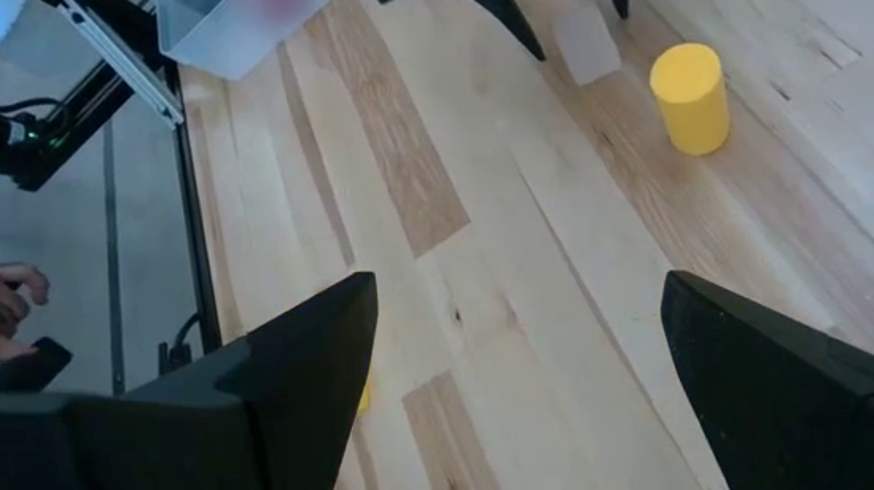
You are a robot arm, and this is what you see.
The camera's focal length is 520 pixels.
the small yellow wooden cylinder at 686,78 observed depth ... 23 cm
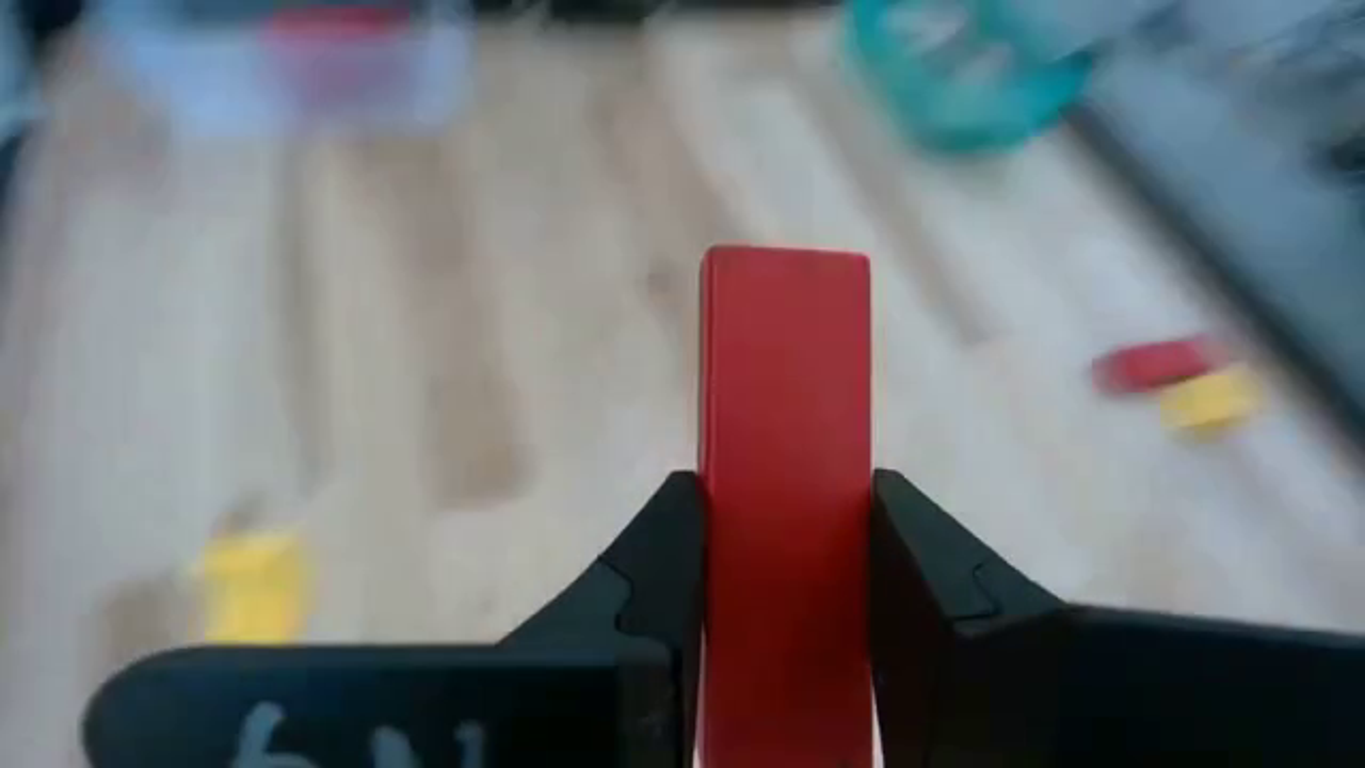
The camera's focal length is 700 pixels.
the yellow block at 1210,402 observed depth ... 41 cm
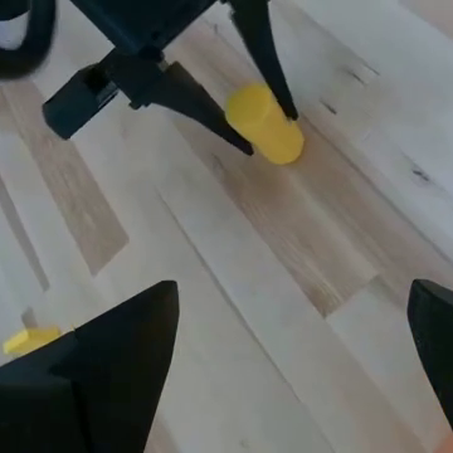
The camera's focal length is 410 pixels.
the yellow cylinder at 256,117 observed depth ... 23 cm
